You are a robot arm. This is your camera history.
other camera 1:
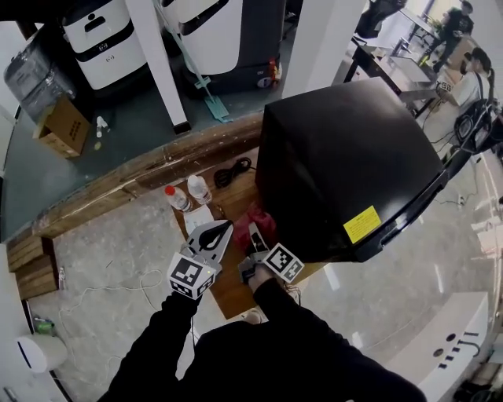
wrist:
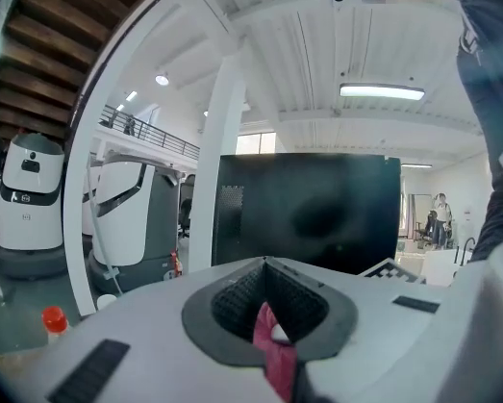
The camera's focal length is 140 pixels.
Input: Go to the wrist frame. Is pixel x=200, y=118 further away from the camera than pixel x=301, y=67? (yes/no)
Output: yes
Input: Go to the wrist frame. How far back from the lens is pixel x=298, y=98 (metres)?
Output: about 2.06 metres
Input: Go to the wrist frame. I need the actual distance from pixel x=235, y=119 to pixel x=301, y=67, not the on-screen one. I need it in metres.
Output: about 1.33 metres
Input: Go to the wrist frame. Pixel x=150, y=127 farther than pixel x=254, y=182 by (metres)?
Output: about 5.03 metres
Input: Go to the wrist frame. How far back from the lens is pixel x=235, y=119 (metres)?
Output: about 1.19 metres
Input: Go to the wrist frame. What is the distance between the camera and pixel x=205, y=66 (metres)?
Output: about 3.73 metres
